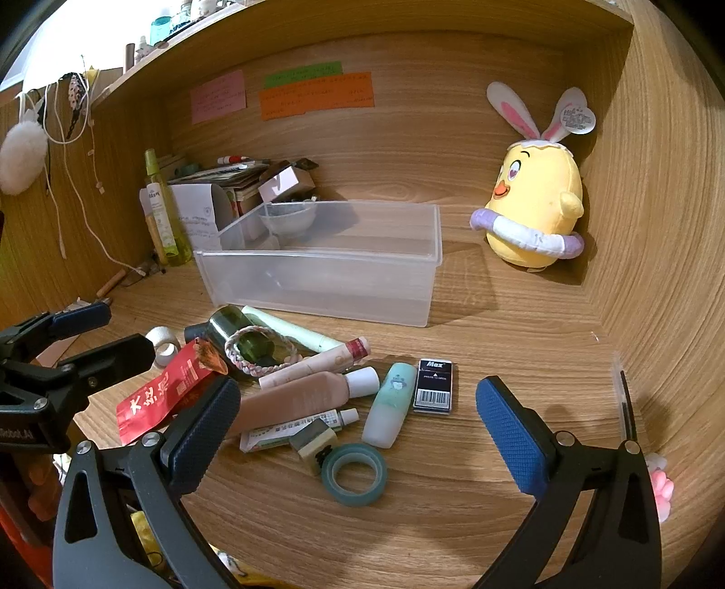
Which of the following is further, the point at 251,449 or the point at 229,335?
the point at 229,335

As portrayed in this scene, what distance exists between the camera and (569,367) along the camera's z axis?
20.2cm

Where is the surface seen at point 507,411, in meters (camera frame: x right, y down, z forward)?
(0.050, 0.037, 0.079)

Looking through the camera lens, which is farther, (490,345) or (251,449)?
(490,345)

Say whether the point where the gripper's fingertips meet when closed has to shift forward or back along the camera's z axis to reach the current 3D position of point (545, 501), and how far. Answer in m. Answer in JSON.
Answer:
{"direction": "back", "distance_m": 0.086}

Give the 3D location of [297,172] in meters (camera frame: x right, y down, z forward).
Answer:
(-0.098, -0.209, 0.416)

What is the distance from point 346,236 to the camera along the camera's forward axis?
396 millimetres

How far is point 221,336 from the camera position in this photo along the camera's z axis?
208mm

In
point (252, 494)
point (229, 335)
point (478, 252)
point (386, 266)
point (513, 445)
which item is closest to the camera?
point (513, 445)

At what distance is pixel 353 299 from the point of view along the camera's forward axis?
267 millimetres

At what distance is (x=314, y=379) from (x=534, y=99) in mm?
486

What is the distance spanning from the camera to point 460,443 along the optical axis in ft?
0.548

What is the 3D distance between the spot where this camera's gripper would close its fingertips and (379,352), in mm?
119

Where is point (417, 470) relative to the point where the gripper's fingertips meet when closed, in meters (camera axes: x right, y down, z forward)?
(0.038, 0.074, 0.026)

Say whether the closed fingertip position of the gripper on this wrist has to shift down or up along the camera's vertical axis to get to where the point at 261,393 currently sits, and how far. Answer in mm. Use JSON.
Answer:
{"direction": "down", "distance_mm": 26}

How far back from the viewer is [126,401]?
191 millimetres

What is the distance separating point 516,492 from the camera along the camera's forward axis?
0.128 meters

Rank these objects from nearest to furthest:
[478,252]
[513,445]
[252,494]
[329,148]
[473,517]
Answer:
[513,445], [473,517], [252,494], [478,252], [329,148]

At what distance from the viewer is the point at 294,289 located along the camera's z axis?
0.908 feet

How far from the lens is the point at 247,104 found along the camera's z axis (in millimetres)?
404

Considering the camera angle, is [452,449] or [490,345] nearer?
[452,449]

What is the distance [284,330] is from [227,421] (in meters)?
0.159

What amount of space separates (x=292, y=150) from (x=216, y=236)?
250 mm

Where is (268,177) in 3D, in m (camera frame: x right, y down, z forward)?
(-0.143, -0.199, 0.406)

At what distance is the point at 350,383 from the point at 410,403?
0.159 ft

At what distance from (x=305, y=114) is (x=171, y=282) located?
1.197 ft

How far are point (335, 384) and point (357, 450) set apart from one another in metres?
0.051
